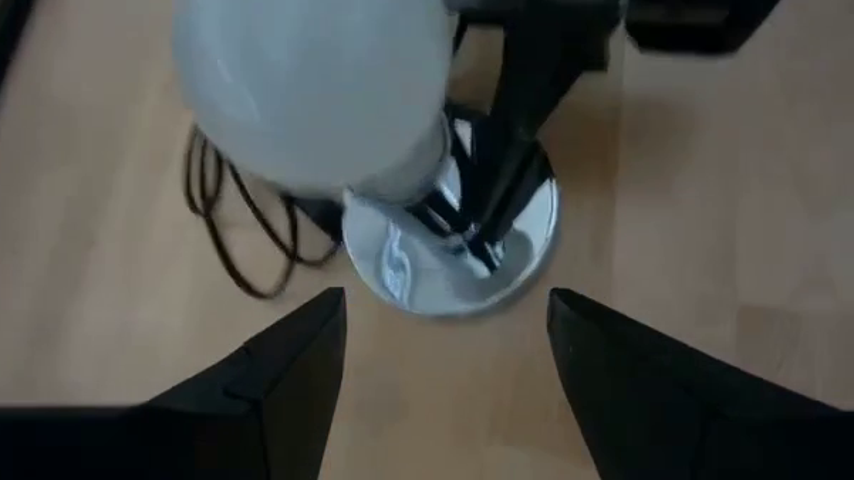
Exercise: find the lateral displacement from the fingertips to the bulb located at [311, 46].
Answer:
Left 0.026 m
